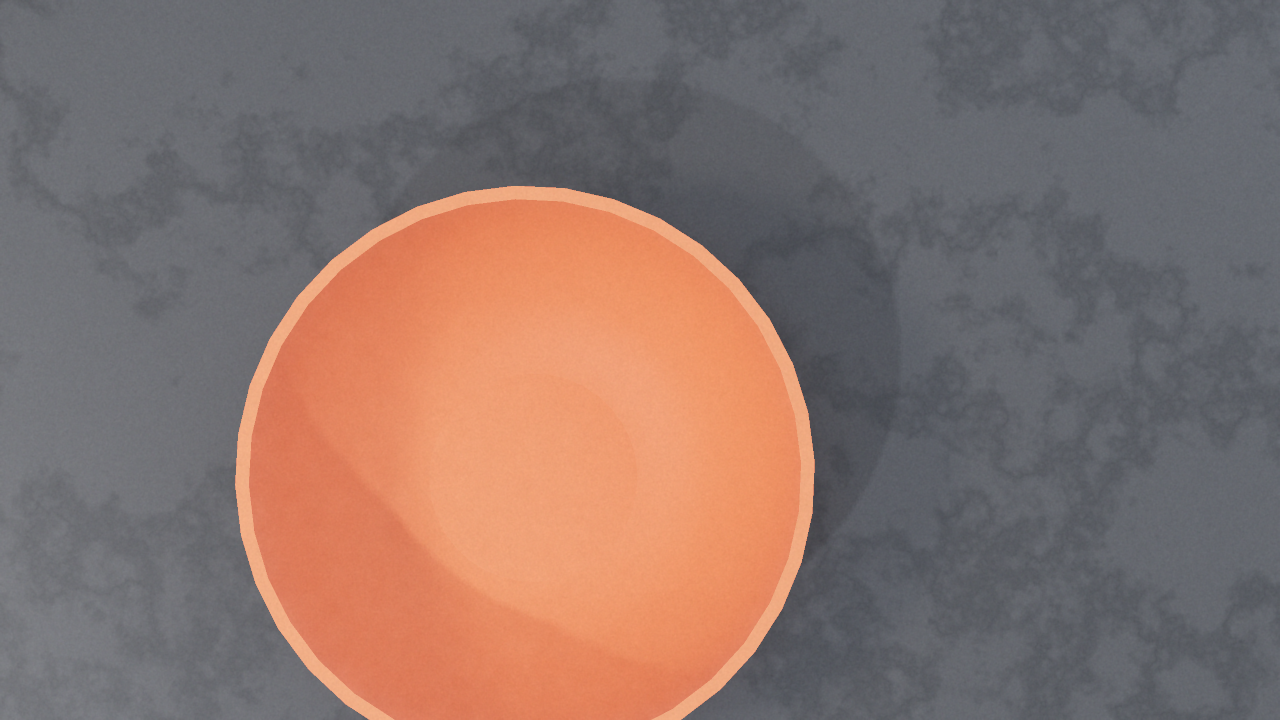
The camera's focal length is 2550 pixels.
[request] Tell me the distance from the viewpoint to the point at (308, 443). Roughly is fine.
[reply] 590 millimetres.
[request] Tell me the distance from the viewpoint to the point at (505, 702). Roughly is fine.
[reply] 585 millimetres.
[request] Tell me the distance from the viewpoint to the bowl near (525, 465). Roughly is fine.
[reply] 608 millimetres.
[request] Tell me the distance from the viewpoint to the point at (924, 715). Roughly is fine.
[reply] 608 millimetres.
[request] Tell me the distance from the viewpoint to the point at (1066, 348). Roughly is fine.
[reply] 614 millimetres.
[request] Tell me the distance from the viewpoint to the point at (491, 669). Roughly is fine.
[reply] 594 millimetres.
